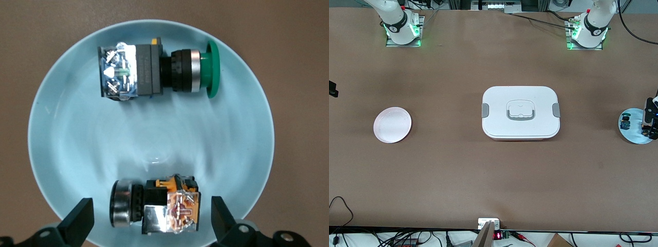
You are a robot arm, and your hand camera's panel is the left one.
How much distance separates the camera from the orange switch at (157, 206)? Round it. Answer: 6 inches
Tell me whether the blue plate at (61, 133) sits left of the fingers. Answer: yes
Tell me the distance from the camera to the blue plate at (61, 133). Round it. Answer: 6 inches
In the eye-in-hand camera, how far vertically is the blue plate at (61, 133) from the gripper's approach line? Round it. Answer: 2 inches up
